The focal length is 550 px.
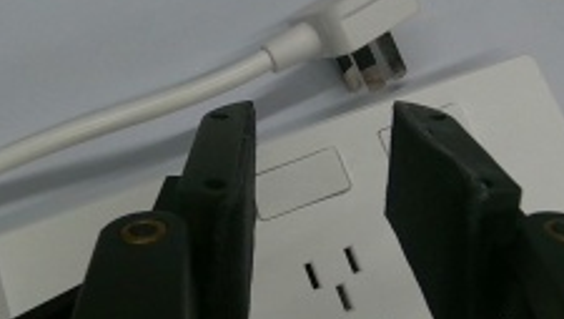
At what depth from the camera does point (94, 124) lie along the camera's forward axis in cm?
16.5

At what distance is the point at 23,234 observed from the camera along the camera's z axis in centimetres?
15.3

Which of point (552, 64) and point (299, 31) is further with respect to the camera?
point (552, 64)

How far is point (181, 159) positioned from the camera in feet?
0.618

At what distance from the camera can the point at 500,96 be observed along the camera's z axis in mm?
175

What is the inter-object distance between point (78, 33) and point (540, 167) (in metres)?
0.163

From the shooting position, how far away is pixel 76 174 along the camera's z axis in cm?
18.4

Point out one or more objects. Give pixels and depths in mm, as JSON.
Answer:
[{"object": "strip", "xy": [357, 267], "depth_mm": 160}]

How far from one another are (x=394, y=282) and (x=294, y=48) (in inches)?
3.09

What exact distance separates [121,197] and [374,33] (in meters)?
0.092

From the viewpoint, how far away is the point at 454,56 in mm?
204

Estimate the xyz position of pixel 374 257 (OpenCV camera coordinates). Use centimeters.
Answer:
(2.7, 2.9, 16.1)

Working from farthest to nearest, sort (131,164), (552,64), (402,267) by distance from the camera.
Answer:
(552,64) > (131,164) > (402,267)

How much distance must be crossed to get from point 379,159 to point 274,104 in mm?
47

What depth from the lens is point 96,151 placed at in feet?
0.611

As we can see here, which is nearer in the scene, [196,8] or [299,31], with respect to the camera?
[299,31]

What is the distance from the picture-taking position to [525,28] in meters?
0.209

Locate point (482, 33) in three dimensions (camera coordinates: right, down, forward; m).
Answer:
(0.077, -0.048, 0.207)
